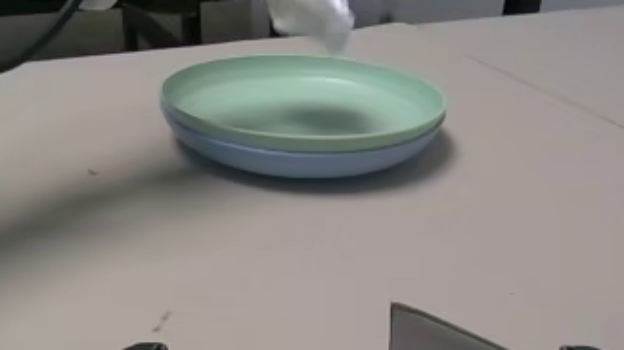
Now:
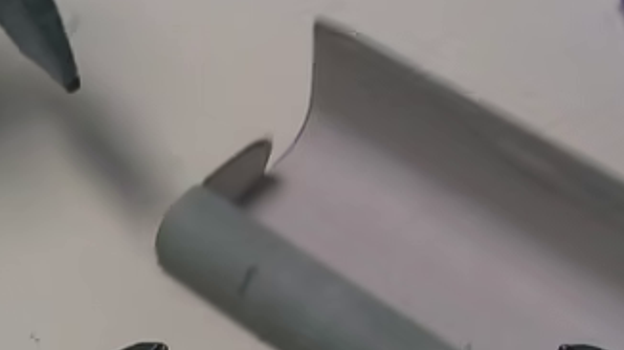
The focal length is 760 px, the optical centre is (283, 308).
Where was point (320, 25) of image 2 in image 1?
[396, 306]
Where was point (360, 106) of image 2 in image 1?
out of view
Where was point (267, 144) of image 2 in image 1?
out of view
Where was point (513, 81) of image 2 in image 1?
out of view
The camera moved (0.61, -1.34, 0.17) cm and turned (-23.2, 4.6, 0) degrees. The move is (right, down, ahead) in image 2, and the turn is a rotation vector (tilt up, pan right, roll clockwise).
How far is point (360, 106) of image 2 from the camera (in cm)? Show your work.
Same point in image 1: out of view, so can't triangulate
Estimated depth ~ 25.9 cm
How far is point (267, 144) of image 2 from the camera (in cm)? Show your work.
Same point in image 1: out of view, so can't triangulate
Estimated depth ~ 25.5 cm
